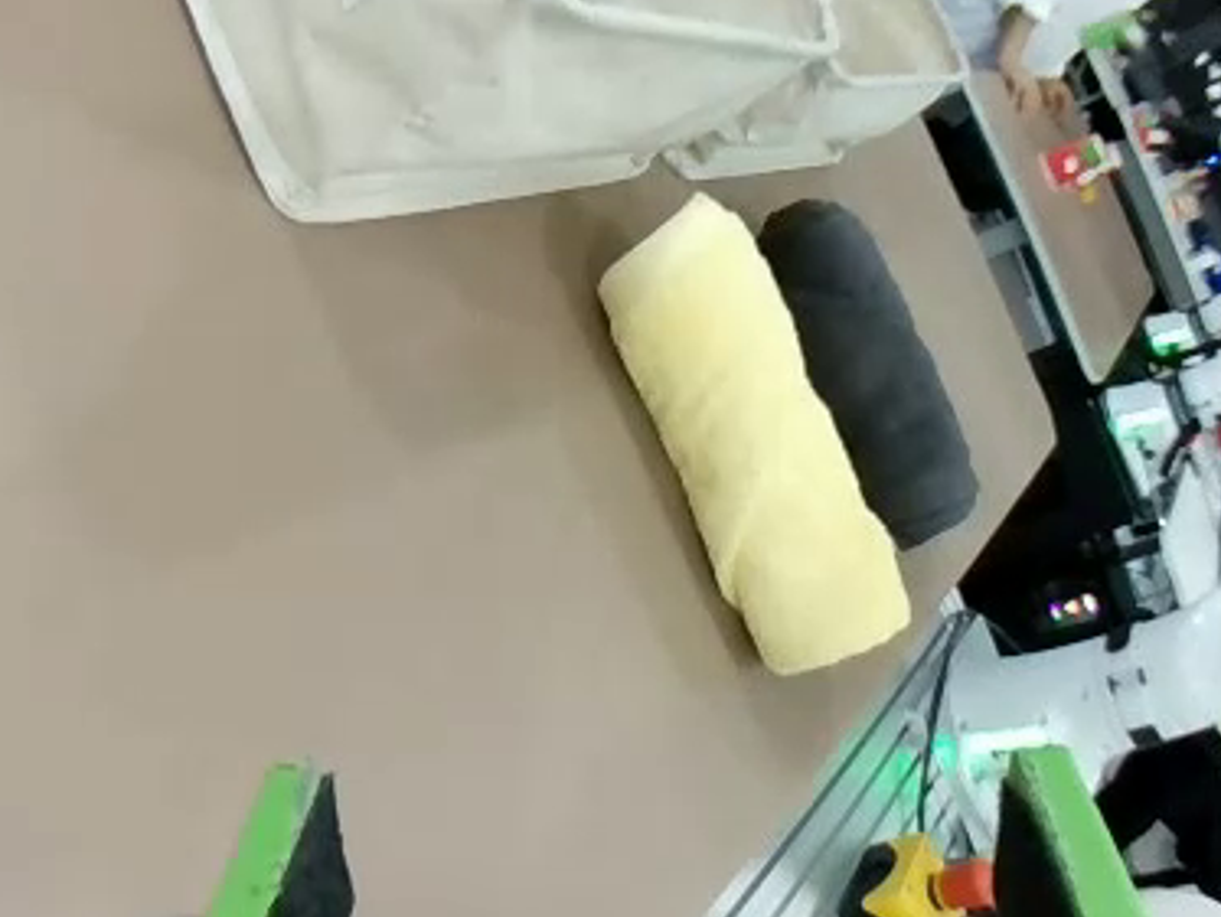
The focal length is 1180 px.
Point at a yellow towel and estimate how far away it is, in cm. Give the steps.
Position in the image: (703, 327)
Edge pixels: (656, 233), (844, 653)
Apparent size = sqrt((844 - 656)^2 + (653 - 233)^2) = 460 px
Physical size: about 20.8 cm
Depth = focal length * physical size / apparent size = 1180 * 20.8 / 460 = 53.4 cm
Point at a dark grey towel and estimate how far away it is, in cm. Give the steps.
Position in the image: (870, 360)
Edge pixels: (795, 203), (945, 529)
Apparent size = sqrt((945 - 795)^2 + (529 - 203)^2) = 359 px
Physical size: about 20.9 cm
Depth = focal length * physical size / apparent size = 1180 * 20.9 / 359 = 68.7 cm
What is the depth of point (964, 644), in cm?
114.0
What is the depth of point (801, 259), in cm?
66.9
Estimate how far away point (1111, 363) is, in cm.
205.0
